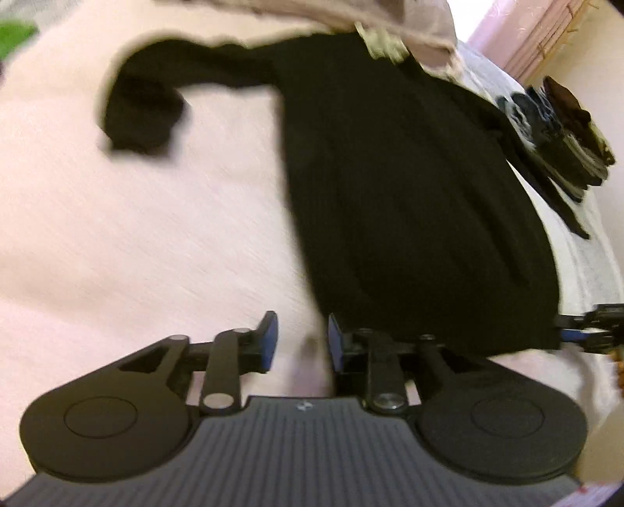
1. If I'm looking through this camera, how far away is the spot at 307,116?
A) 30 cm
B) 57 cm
A) 30 cm
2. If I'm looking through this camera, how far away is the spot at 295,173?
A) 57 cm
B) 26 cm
B) 26 cm
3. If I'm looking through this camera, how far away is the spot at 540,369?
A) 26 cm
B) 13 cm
A) 26 cm
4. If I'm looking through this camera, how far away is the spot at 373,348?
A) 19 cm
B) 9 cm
B) 9 cm
